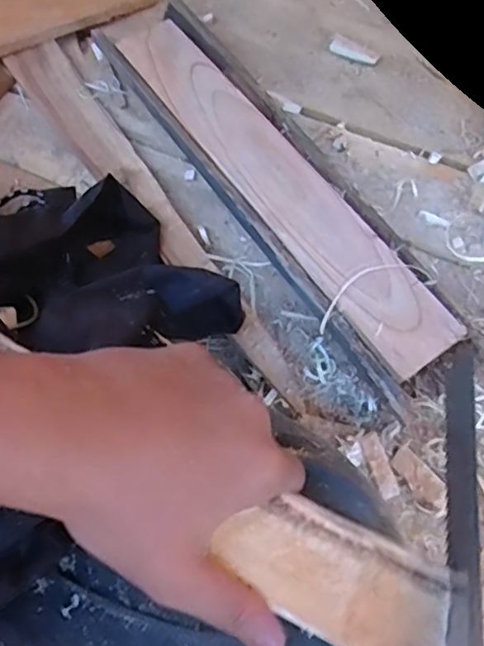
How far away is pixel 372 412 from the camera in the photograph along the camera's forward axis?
0.471m

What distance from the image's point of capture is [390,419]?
0.468m

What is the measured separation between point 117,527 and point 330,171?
13.82 inches

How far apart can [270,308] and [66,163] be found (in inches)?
9.42

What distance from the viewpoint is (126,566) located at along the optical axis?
219mm

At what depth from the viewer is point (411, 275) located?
437 millimetres

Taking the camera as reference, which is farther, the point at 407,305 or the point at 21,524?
the point at 407,305

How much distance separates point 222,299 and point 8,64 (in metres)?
0.354

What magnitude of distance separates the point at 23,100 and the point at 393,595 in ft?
1.717

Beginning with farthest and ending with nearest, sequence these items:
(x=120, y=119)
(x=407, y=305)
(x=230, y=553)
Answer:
(x=120, y=119) > (x=407, y=305) > (x=230, y=553)

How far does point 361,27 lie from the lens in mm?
584

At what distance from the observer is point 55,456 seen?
7.90 inches

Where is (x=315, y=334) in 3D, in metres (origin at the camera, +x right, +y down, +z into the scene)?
(0.060, 0.009, 0.487)

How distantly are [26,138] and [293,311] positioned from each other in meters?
0.308

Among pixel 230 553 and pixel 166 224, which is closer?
pixel 230 553

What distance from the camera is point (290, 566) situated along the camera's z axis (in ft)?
0.835

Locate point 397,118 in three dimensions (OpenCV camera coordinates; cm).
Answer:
(15.1, -19.8, 55.9)

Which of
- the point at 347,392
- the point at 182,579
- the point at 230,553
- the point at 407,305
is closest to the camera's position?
the point at 182,579

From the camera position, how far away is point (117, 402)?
0.219 m

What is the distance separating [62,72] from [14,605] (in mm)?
466

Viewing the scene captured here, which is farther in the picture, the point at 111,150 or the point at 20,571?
the point at 111,150

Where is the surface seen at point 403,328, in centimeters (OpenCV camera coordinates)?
(11.6, 0.3, 42.8)

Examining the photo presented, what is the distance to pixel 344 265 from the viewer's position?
441mm
